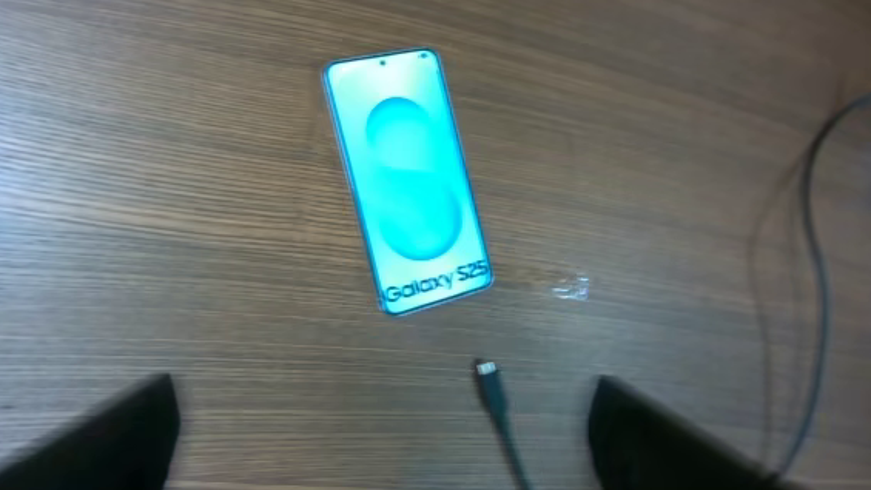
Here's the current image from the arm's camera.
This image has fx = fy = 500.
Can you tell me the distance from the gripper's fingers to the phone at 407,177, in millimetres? 201 mm.
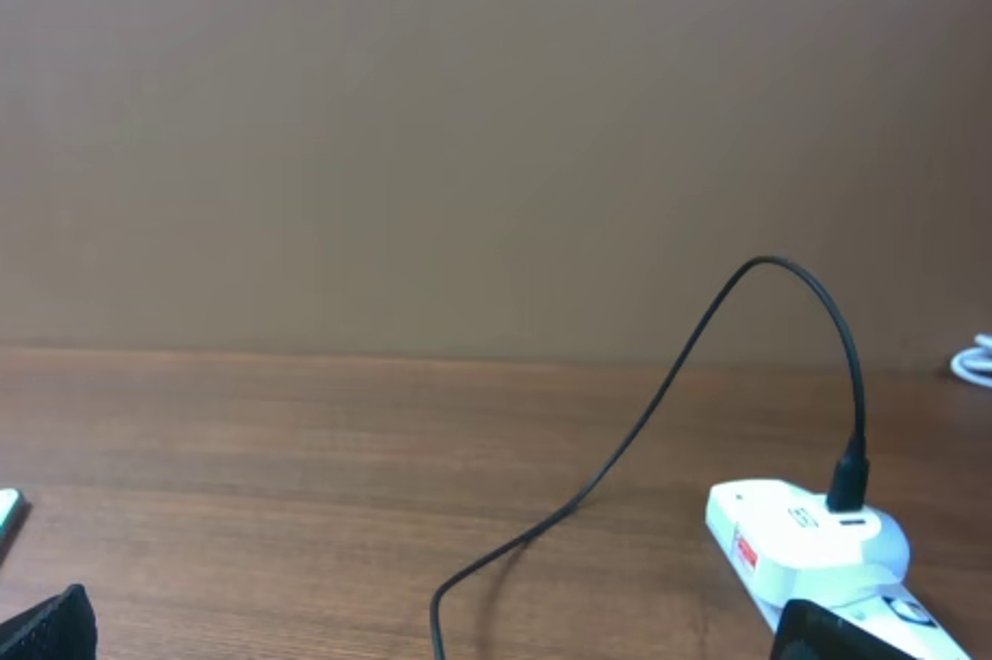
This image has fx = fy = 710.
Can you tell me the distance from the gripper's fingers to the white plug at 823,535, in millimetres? 277 mm.
